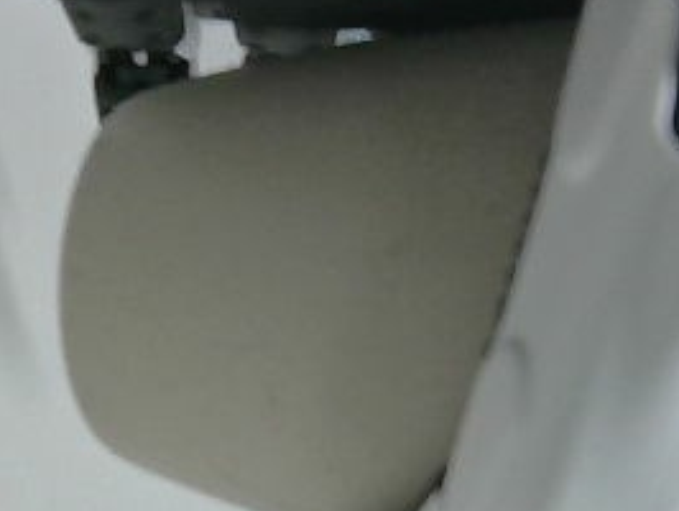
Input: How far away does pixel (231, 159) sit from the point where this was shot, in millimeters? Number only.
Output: 117
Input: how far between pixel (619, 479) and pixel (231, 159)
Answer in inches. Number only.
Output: 2.0
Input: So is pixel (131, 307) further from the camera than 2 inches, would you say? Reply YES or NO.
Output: YES.
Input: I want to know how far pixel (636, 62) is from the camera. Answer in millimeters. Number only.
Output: 78
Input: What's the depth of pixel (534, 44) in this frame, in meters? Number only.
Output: 0.110
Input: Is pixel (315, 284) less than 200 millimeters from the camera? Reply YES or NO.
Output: YES.
